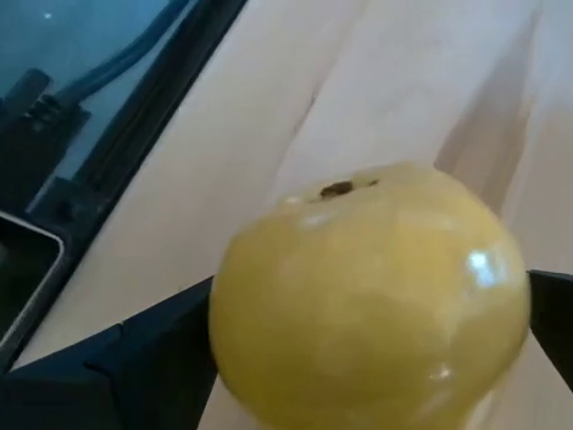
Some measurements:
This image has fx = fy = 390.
sideways offset the yellow pear near [366, 299] vs gripper
[mm]
=> left: 6mm
How much distance separates the camera from the yellow pear near [366, 299]? [mm]
=> 69mm
